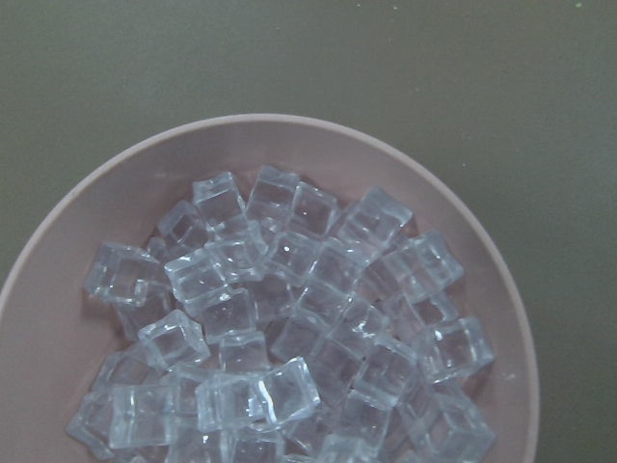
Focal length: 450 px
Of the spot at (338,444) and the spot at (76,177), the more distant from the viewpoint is the spot at (76,177).
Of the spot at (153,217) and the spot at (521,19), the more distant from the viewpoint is the spot at (521,19).
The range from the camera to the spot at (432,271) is 19.4 centimetres.
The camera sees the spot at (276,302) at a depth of 21.4 centimetres.
